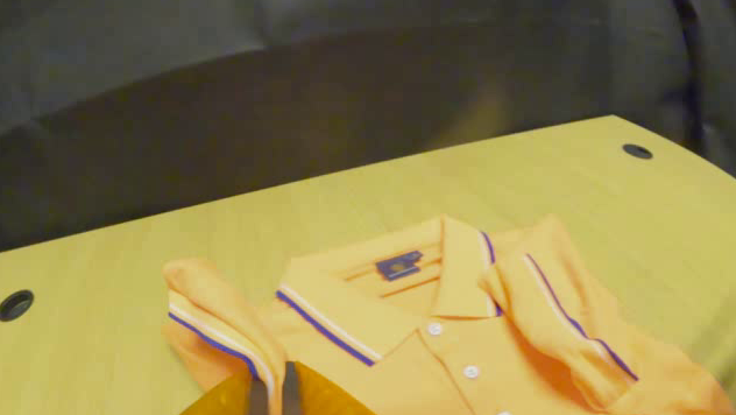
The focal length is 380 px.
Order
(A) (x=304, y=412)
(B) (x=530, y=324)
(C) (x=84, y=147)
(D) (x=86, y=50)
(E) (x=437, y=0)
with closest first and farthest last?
(A) (x=304, y=412) < (B) (x=530, y=324) < (D) (x=86, y=50) < (C) (x=84, y=147) < (E) (x=437, y=0)

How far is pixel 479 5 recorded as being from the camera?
0.443 m

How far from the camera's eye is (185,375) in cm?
21.6

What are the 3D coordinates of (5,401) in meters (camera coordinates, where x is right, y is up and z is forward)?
(-0.280, -0.189, 0.152)

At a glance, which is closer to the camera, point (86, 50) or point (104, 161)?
point (86, 50)

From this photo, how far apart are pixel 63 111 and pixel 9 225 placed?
0.236 m

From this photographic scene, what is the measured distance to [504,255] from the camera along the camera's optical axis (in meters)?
0.294

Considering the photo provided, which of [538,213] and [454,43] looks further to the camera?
[454,43]

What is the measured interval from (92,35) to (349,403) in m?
0.499

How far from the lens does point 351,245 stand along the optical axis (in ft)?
1.113

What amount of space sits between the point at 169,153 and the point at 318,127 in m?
0.202

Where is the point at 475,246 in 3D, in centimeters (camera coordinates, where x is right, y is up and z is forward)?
(9.6, -3.7, 31.6)

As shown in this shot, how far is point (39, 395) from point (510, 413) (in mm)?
343

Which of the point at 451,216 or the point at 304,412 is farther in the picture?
the point at 451,216

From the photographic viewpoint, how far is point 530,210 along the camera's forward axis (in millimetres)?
384

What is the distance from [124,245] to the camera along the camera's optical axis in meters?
0.367

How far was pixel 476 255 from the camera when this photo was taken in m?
0.306

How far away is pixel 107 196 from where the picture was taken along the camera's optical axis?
0.415 m

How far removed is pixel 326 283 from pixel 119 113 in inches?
13.78

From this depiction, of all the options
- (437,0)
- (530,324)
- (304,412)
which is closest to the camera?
(304,412)

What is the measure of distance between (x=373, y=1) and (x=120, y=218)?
48.9 cm

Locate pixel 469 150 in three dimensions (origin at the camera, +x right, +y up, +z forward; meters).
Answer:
(0.154, 0.092, 0.533)

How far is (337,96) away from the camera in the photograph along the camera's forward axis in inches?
18.78
